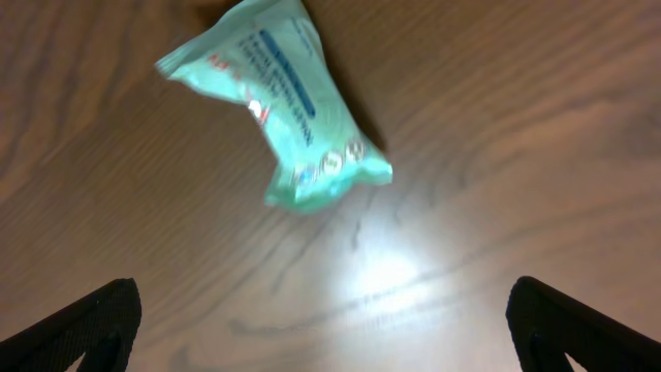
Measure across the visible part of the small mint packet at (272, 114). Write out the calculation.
True span ≈ 11.8 cm
Edge pixels: (221, 19), (323, 207)
Apparent span = √((323 − 221)² + (207 − 19)²) = 214 px
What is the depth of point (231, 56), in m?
0.159
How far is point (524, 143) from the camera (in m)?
0.211
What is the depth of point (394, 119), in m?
0.211
